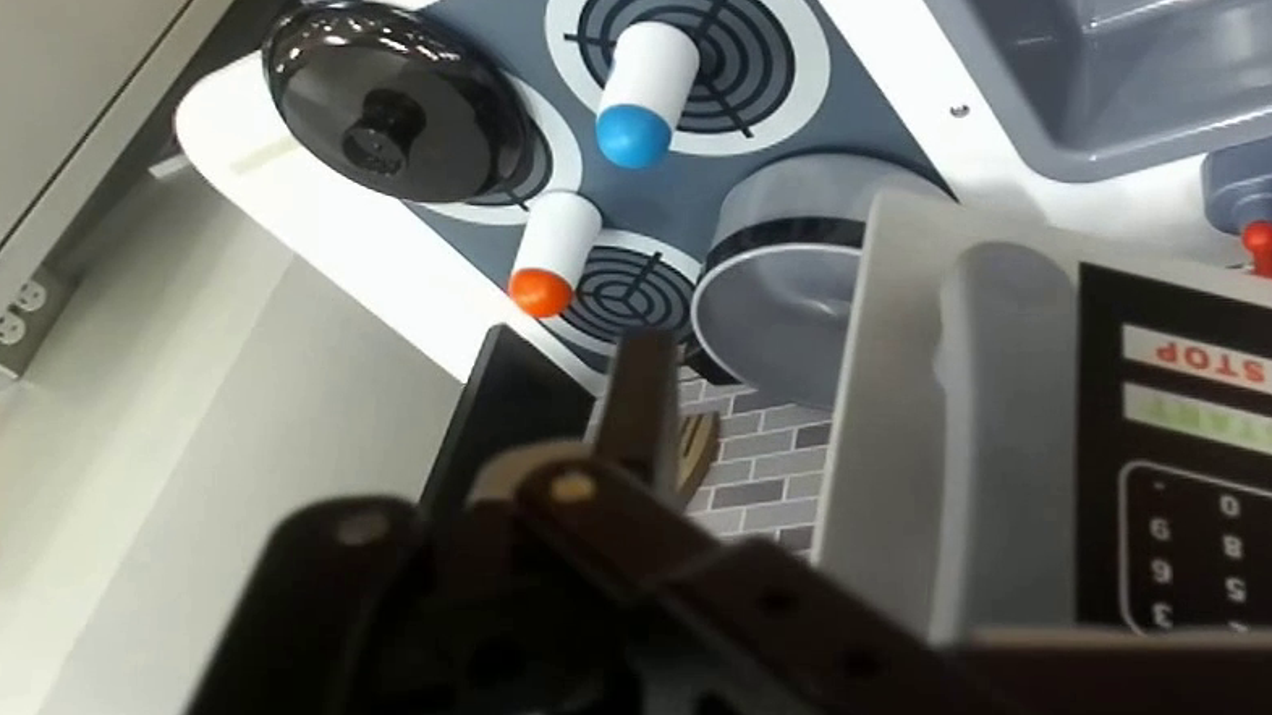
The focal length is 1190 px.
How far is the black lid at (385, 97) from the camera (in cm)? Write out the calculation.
Actual span ≈ 12.4 cm
Edges: (268, 39), (528, 168)
Span in the image = sqrt((528 - 268)^2 + (168 - 39)^2) = 290 px
Distance from the camera = focal length * actual span / span in the image = 1190 * 12.4 / 290 = 50.9 cm
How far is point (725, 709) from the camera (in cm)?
9.8
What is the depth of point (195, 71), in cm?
106.5
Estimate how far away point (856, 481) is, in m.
0.164
